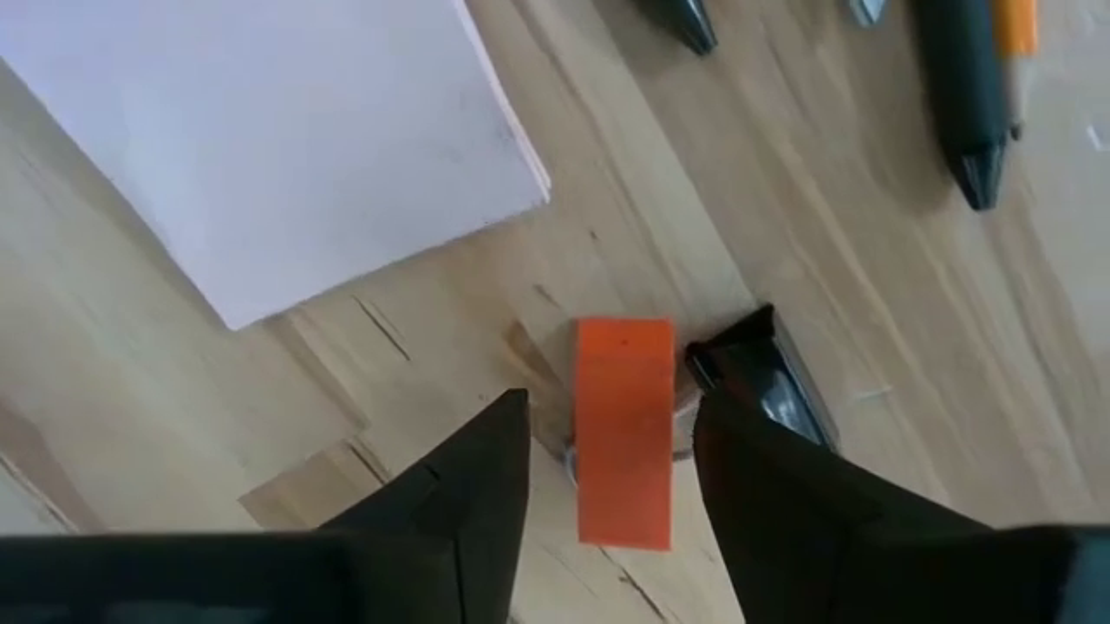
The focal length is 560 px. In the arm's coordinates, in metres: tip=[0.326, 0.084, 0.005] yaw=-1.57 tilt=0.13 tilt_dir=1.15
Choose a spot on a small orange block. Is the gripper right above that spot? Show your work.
Small orange block: pixel (626, 432)
Spot straight below the gripper: (622, 402)
Offset right in the image ~ 0.001 m
Offset up in the image ~ -0.006 m
Image right, in the arm's axes = (cos(yaw), sin(yaw)) = (cos(-1.57), sin(-1.57)) = (0.001, -1.000)
Image up, in the arm's axes = (-sin(yaw), cos(yaw)) = (1.000, 0.001)
Move = offset right * image right + offset up * image up = 0.001 * (0.001, -1.000) + (-0.006) * (1.000, 0.001) = (-0.006, -0.001) m
Target = tip + move = (0.326, 0.084) + (-0.006, -0.001) = (0.320, 0.083) m
Distance to move = sqrt((-0.006)**2 + (-0.001)**2) = 0.006 m
Lined up (within 0.02 m)? 0.006 < 0.02, so yes
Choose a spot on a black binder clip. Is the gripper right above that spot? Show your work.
Black binder clip: pixel (753, 375)
Spot straight below the gripper: (622, 402)
Offset right in the image ~ 0.025 m
Offset up in the image ~ 0.006 m
Image right, in the arm's axes = (cos(yaw), sin(yaw)) = (cos(-1.57), sin(-1.57)) = (0.001, -1.000)
Image up, in the arm's axes = (-sin(yaw), cos(yaw)) = (1.000, 0.001)
Move = offset right * image right + offset up * image up = 0.025 * (0.001, -1.000) + 0.006 * (1.000, 0.001) = (0.006, -0.025) m
Target = tip + move = (0.326, 0.084) + (0.006, -0.025) = (0.332, 0.059) m
Distance to move = sqrt(0.006**2 + (-0.025)**2) = 0.026 m
Lined up (within 0.02 m)? 0.026 >= 0.02, so no
